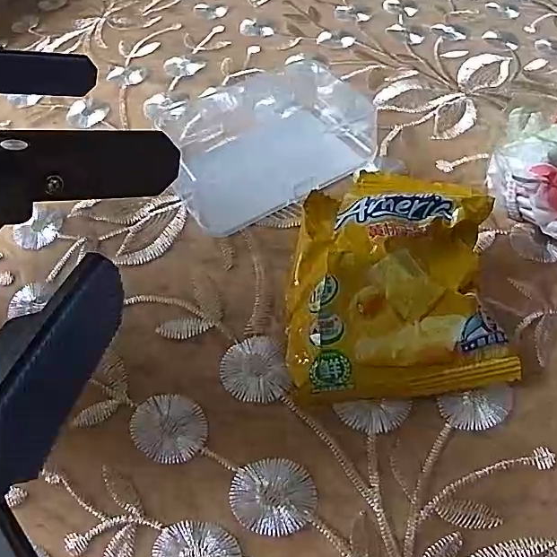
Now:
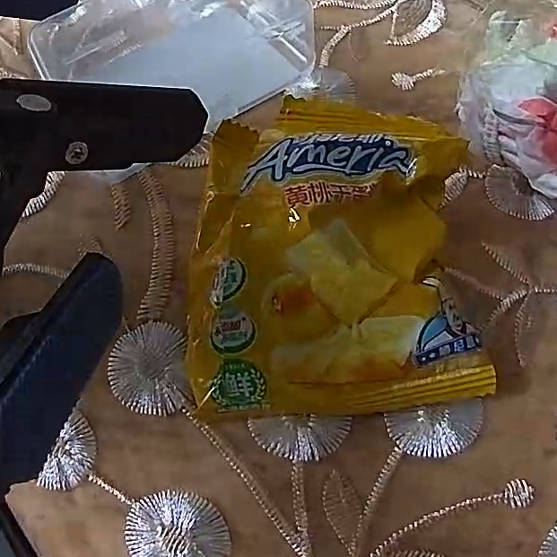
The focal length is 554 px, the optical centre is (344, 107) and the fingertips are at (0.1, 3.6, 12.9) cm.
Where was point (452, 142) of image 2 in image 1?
[483, 198]
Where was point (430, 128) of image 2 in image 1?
[466, 190]
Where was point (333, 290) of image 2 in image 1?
[401, 296]
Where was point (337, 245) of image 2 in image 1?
[403, 264]
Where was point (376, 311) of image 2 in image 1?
[431, 312]
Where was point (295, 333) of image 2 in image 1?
[373, 329]
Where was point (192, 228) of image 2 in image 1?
[287, 268]
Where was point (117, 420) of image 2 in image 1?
[227, 407]
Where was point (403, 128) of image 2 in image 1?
[447, 189]
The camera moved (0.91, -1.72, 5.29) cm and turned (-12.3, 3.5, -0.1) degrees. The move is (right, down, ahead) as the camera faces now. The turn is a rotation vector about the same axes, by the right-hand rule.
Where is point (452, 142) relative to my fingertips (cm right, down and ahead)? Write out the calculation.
Match in image 1: (483, 198)
Lens distortion: small
With the camera's turn undone = (483, 198) rotated by (12.3, -3.5, 0.1) degrees = (446, 78)
Shift in y = 78 - 142 = -64 px
Pixels from centre = 78 - 107 = -29 px
Depth = (focal length * move down - pixels from centre * move ahead) / shift = (554 * (-1.72) - (-29) * 5.29) / (-64) = (-952.88 - (-153.41)) / (-64) = -799.47 / (-64) = 12.5 cm
Right of the camera = (x - centre x) * depth / focal length = (452 - 344) * 12.5 / 554 = 2.4 cm
Down from the camera = (y - centre y) * depth / focal length = (142 - 107) * 12.5 / 554 = 0.8 cm
Offset = (right, down, depth) - fingertips = (2.4, 0.8, 12.5) - (0.1, 3.6, 12.9) = (2.3, -2.8, -0.4) cm
Between the fingers? no
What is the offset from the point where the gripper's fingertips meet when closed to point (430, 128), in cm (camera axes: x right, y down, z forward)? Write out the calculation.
Match in image 1: (466, 190)
Lens distortion: small
With the camera's turn undone = (466, 190) rotated by (12.3, -3.5, 0.1) degrees = (430, 70)
Shift in y = 70 - 128 = -58 px
Pixels from centre = 70 - 107 = -37 px
Depth = (focal length * move down - pixels from centre * move ahead) / shift = (554 * (-1.72) - (-37) * 5.29) / (-58) = (-952.88 - (-195.73)) / (-58) = -757.15 / (-58) = 13.1 cm
Right of the camera = (x - centre x) * depth / focal length = (430 - 344) * 13.1 / 554 = 2.0 cm
Down from the camera = (y - centre y) * depth / focal length = (128 - 107) * 13.1 / 554 = 0.5 cm
Offset = (right, down, depth) - fingertips = (2.0, 0.5, 13.1) - (0.1, 3.6, 12.9) = (1.9, -3.1, 0.2) cm
Between the fingers? no
